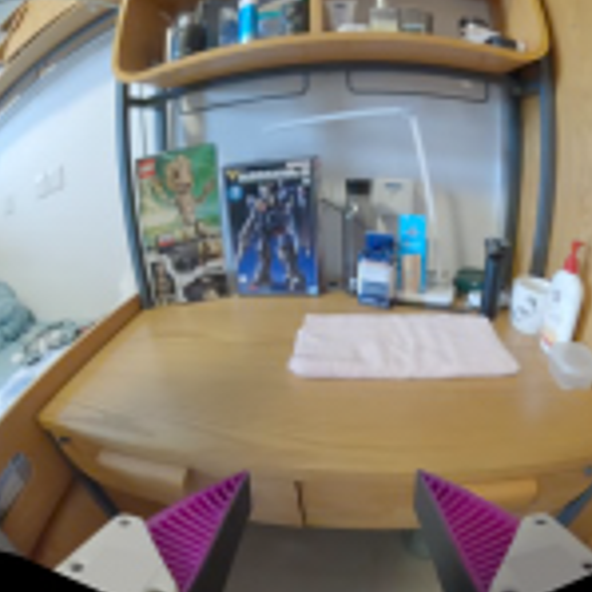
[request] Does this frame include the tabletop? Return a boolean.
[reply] True
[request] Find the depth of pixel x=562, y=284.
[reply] About 44.5 centimeters.
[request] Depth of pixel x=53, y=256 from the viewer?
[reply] About 110.8 centimeters.
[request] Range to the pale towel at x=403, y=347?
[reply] About 53.8 centimeters.
